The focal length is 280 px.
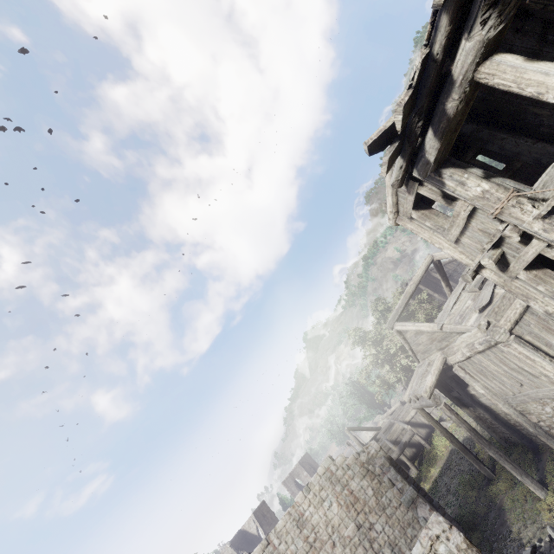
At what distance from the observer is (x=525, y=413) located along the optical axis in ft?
39.7

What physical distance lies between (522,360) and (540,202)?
703cm

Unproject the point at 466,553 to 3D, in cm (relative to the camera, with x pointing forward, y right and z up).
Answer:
(380, 260, -380)

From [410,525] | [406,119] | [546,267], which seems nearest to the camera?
[406,119]

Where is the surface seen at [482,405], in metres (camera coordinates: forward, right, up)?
(14.44, 10.72, -6.70)

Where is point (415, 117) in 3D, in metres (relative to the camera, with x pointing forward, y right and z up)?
(5.31, 2.66, 3.06)

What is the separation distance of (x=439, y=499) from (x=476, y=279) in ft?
56.4

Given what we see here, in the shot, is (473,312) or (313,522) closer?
(473,312)

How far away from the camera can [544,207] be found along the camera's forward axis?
16.6 ft

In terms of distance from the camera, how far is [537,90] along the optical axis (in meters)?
3.91

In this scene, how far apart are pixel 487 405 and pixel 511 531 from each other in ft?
16.2

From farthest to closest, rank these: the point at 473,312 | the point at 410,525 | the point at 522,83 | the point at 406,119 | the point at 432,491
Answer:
the point at 432,491, the point at 410,525, the point at 473,312, the point at 406,119, the point at 522,83

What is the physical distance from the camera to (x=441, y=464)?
862 inches

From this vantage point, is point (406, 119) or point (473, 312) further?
point (473, 312)

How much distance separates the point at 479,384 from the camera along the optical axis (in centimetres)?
1313

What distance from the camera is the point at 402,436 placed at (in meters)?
28.0

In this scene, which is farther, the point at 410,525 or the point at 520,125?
the point at 410,525

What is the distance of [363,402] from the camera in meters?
42.4

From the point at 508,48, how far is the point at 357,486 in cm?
1967

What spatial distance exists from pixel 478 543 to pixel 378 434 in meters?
20.6

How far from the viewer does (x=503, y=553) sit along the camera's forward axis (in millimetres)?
11367

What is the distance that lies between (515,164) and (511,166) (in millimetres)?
139

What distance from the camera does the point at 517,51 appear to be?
5.42 metres
